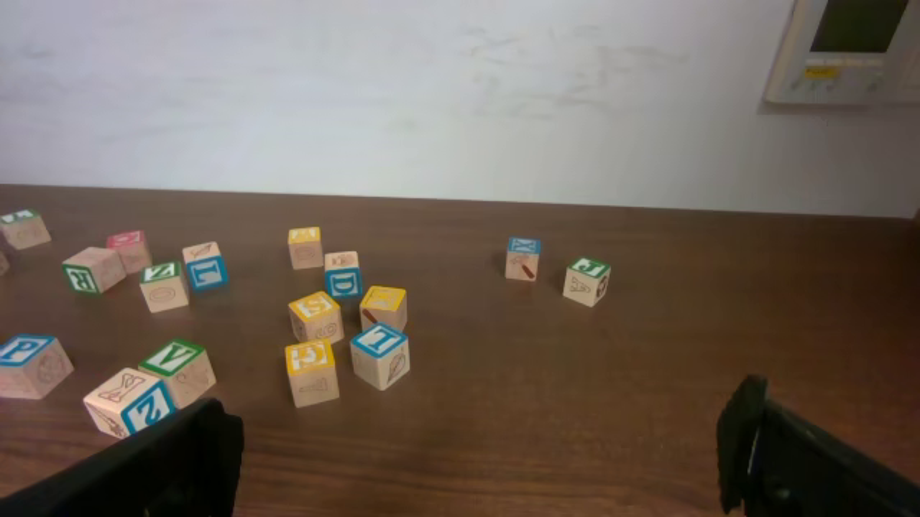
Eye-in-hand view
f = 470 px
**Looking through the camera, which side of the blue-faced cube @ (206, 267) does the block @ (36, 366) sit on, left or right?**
Left

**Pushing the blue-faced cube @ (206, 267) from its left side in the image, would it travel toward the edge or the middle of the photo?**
The middle

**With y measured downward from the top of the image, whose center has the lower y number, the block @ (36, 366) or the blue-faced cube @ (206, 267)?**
The blue-faced cube

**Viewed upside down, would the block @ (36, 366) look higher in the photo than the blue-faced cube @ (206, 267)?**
Yes

